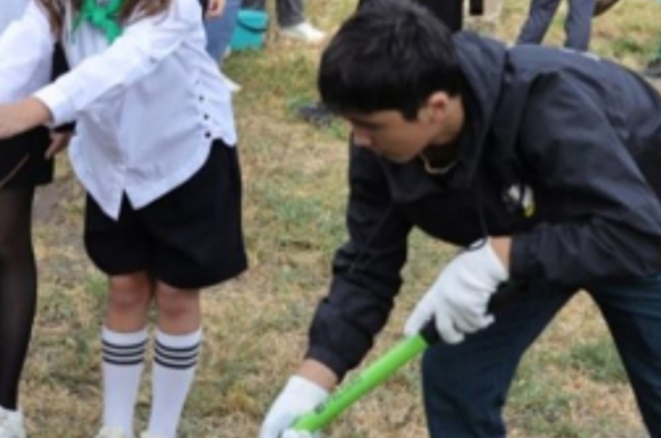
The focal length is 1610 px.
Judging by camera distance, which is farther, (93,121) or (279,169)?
(279,169)

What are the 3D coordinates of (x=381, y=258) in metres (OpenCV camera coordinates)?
(0.09, 0.07, 3.03)

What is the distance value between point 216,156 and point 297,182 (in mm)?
2863

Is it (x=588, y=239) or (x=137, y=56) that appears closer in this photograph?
(x=588, y=239)

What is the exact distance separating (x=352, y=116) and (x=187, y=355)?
4.65 ft

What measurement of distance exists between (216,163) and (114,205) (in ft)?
0.83

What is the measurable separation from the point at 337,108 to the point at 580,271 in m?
0.47

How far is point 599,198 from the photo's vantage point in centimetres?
261

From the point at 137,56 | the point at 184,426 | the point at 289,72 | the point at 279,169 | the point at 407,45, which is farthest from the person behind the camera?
the point at 289,72

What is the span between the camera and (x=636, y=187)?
104 inches

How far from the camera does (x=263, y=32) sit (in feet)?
29.0

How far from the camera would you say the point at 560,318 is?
5296 mm

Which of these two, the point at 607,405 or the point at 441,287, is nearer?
the point at 441,287

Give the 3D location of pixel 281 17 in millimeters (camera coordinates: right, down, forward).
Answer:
(-276, -1148, 9159)

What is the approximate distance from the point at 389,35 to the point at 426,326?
55cm

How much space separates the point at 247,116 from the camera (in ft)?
24.4

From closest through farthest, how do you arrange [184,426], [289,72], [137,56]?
[137,56]
[184,426]
[289,72]

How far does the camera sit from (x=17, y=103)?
3319mm

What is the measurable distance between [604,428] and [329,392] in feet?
5.39

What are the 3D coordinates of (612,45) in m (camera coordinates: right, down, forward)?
(1.73, -1.07, 10.07)

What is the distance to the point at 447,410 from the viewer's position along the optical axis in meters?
3.10

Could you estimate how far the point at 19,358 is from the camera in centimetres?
385

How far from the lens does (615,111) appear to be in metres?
2.76
